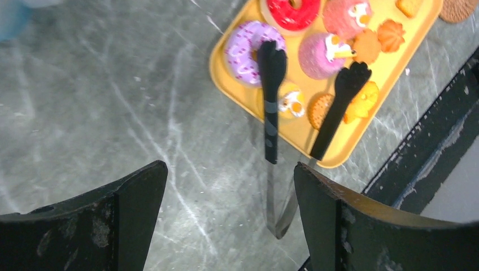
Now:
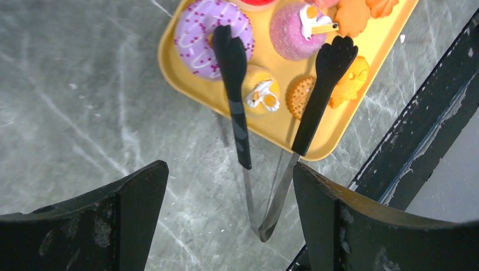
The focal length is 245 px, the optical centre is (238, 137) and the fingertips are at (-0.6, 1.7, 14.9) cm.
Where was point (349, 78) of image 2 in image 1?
[362, 99]
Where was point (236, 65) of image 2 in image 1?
[278, 71]
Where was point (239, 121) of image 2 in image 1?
[272, 119]
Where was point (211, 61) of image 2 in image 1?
[253, 69]
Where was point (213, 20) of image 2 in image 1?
[258, 37]
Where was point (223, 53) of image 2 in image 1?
[267, 62]
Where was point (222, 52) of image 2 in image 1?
[266, 61]
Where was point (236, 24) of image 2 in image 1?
[278, 42]
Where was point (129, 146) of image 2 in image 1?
[172, 135]
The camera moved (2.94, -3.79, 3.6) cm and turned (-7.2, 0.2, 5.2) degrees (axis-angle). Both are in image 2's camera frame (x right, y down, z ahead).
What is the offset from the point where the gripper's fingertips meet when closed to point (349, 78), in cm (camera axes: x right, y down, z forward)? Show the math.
In image 1: (362, 99)
Lens distortion: small
Without the rotation = (362, 99) rotated by (7.2, -0.2, -5.2) degrees = (359, 55)
Disparity in y = 55 - 78 = -23 px
Pixels from centre = 55 - 137 = -82 px
Depth = (focal length × move down - pixels from centre × move ahead) / disparity = (245 × (-3.79) - (-82) × 3.6) / (-23) = (-928.55 - (-295.2)) / (-23) = -633.35 / (-23) = 27.5 cm
Right of the camera = (x - centre x) × depth / focal length = (349 - 238) × 27.5 / 245 = 12.5 cm
Down from the camera = (y - centre y) × depth / focal length = (78 - 137) × 27.5 / 245 = -6.6 cm
From the fingertips = (right, down, depth) - fingertips = (12.5, -6.6, 27.5) - (-0.6, 1.7, 14.9) = (13.1, -8.3, 12.6) cm
Between the fingers? no
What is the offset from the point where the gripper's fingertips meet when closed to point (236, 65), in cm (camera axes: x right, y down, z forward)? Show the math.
In image 1: (278, 71)
Lens distortion: small
Without the rotation = (278, 71) rotated by (7.2, -0.2, -5.2) degrees = (271, 33)
Disparity in x = 271 - 236 = 35 px
Pixels from centre = 271 - 238 = 33 px
Depth = (focal length × move right - pixels from centre × move ahead) / disparity = (245 × 2.94 - 33 × 3.6) / 35 = (720.3 - 118.8) / 35 = 601.5 / 35 = 17.2 cm
Right of the camera = (x - centre x) × depth / focal length = (236 - 238) × 17.2 / 245 = -0.1 cm
Down from the camera = (y - centre y) × depth / focal length = (65 - 137) × 17.2 / 245 = -5.1 cm
From the fingertips = (right, down, depth) - fingertips = (-0.1, -5.1, 17.2) - (-0.6, 1.7, 14.9) = (0.5, -6.8, 2.3) cm
Between the fingers? no
